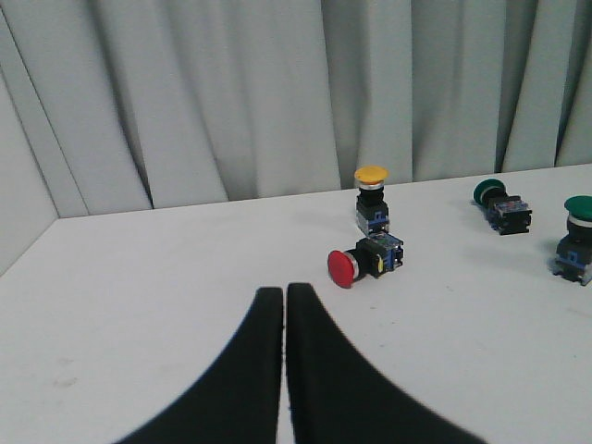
### What is the true 3D distance from the upright yellow button at (372, 196) to the spot at pixel (371, 320)? Reply in plain English.
The distance separating the upright yellow button at (372, 196) and the spot at pixel (371, 320) is roughly 6.4 inches.

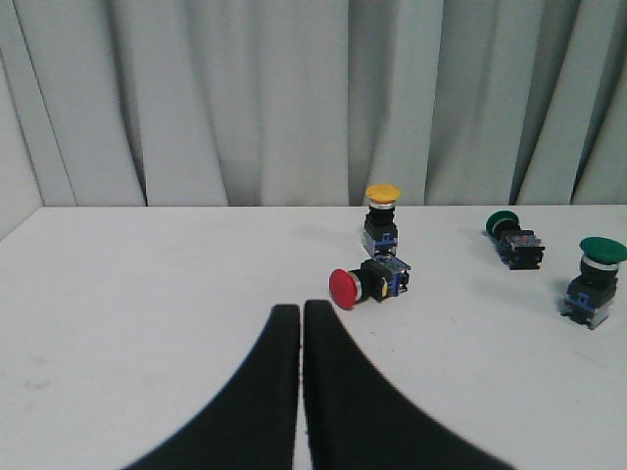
### What is the true 3D distance from the red button at (367, 282) to the yellow button at (381, 218)? Reply in plain English.
The distance separating the red button at (367, 282) and the yellow button at (381, 218) is roughly 3.8 inches.

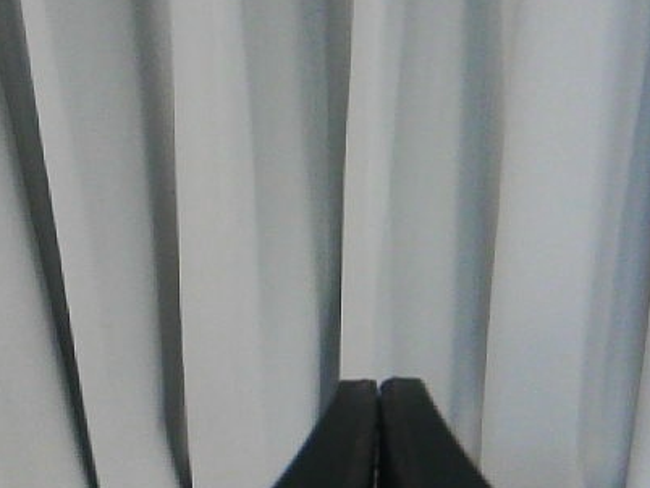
### What is the true 3D distance from the spot at pixel (146, 346) to the spot at pixel (125, 330)? Reply in plain English.
The distance separating the spot at pixel (146, 346) and the spot at pixel (125, 330) is roughly 0.9 inches.

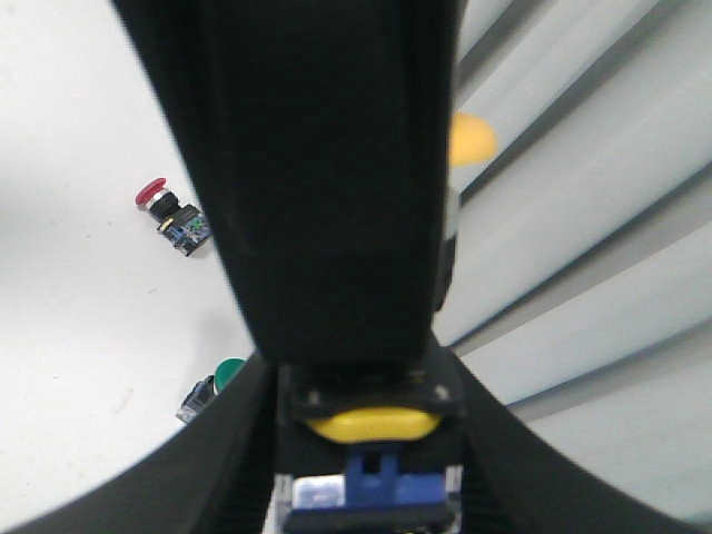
### What is the true 3D distance from the spot at pixel (585, 401) to the spot at pixel (206, 161)? Reply in plain English.
The distance separating the spot at pixel (585, 401) and the spot at pixel (206, 161) is roughly 19.7 inches.

